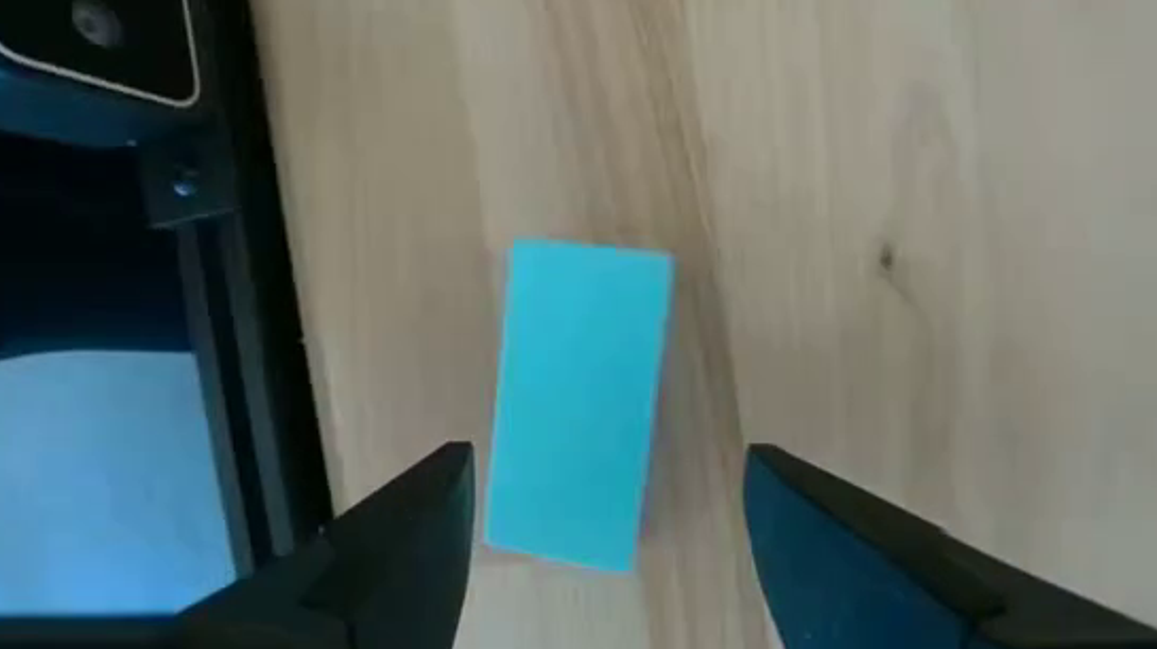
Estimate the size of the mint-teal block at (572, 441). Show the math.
Actual span ≈ 6.1 cm
Opposite edges: (560, 562), (593, 245)
Span in the image = √((593 − 560)² + (562 − 245)²) = 319 px
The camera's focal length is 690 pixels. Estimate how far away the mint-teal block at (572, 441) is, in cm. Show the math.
Distance = focal length × actual span ÷ span in the image = 690 × 6.1 ÷ 319 = 13.2 cm
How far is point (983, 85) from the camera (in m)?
0.118
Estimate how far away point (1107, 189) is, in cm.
11.5
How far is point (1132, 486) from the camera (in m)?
0.118
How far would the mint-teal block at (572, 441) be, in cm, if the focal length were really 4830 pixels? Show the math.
Distance = focal length × actual span ÷ span in the image = 4830 × 6.1 ÷ 319 = 92.4 cm
